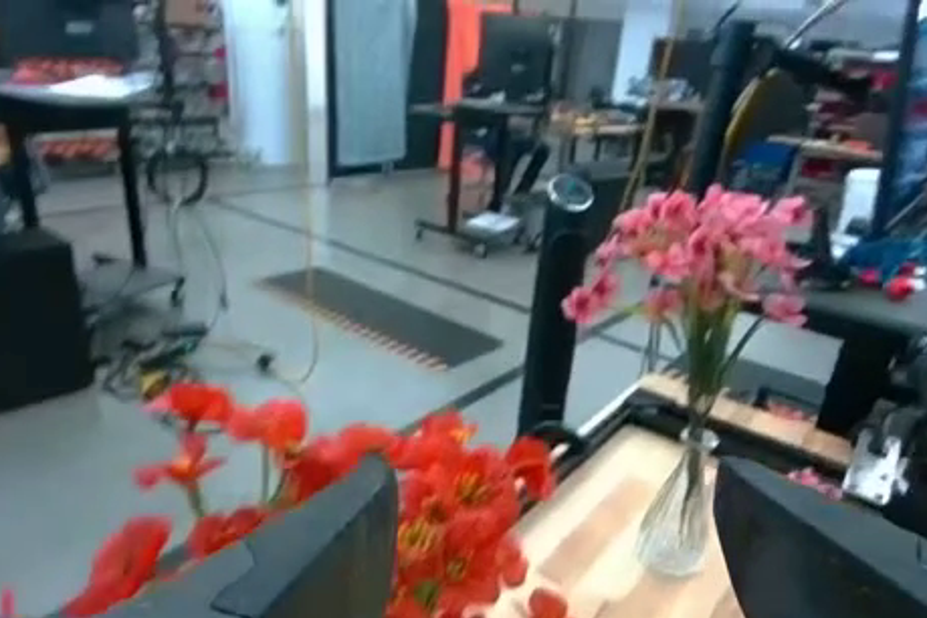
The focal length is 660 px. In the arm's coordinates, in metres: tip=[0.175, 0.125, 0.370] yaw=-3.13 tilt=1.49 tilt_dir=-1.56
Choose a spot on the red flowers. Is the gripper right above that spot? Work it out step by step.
Red flowers: at (437, 546)
Going straight down, the gripper lands: below the picture
Offset right in the picture ≈ -0.025 m
Offset up in the picture ≈ 0.087 m
Picture right, in the arm's axes = (cos(yaw), sin(yaw)) = (cos(-3.13), sin(-3.13)) = (-1.000, -0.012)
Picture up, in the arm's axes = (-sin(yaw), cos(yaw)) = (0.012, -1.000)
Move = offset right × picture right + offset up × picture up = -0.025 × (-1.000, -0.012) + 0.087 × (0.012, -1.000) = (0.026, -0.087) m
New position = tip + move = (0.175, 0.125) + (0.026, -0.087) = (0.201, 0.038) m
Length of the move = √(0.026² + (-0.087)²) = 0.091 m
Lined up (within 0.02 m)? 0.091 ≥ 0.02, so no
